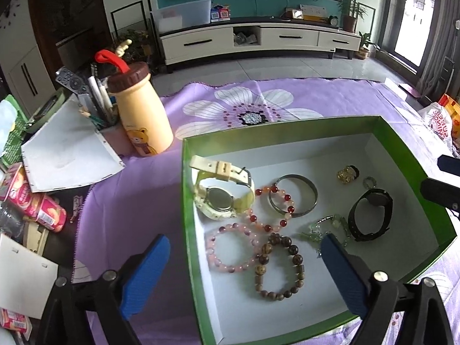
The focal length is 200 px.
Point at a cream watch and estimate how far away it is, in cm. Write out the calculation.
Position in the image: (216, 203)
Opposite edges: (220, 160), (226, 218)
Size in pixels = sqrt((226 - 220)**2 + (218 - 160)**2) = 58 px
Physical size ~ 6.1 cm
Depth = focal length * physical size / size in pixels = 200 * 6.1 / 58 = 21.0 cm
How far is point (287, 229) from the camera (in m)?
0.213
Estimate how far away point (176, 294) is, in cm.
17.3
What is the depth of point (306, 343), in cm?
13.9
